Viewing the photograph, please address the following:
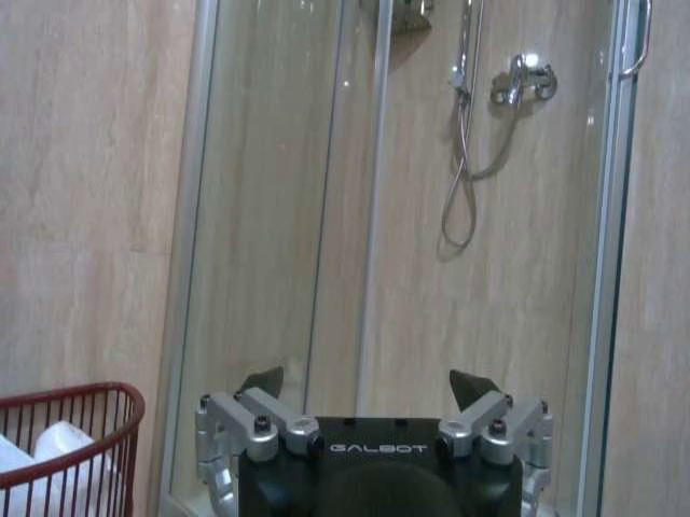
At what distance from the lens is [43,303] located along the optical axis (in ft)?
2.016

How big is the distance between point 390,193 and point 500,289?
0.510 metres

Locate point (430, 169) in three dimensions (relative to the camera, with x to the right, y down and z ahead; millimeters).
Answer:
(319, -273, 1400)

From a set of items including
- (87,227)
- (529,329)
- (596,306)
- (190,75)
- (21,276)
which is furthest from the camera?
(529,329)

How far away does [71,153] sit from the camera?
2.084 ft

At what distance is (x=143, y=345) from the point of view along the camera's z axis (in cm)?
75.6

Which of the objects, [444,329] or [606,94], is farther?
[444,329]

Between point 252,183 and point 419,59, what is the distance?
1.023m

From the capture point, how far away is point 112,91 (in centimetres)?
68.3

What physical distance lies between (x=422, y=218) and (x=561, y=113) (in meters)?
0.543

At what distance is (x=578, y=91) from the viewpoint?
1.187m

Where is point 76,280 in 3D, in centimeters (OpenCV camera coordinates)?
(-51.3, 2.8, 65.1)

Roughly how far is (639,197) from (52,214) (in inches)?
58.64

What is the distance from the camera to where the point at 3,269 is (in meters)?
0.570

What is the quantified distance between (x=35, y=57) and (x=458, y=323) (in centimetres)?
124.2

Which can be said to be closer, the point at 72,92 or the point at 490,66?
the point at 72,92

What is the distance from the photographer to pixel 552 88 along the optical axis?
1.220 m

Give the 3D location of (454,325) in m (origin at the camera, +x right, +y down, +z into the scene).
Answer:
(0.384, 0.179, 1.300)

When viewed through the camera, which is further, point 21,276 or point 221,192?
point 221,192

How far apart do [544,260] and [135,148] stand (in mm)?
1205

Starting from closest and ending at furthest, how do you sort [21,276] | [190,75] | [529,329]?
[21,276]
[190,75]
[529,329]

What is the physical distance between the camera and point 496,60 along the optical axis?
132.5 centimetres

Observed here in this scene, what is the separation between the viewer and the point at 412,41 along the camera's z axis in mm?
1491
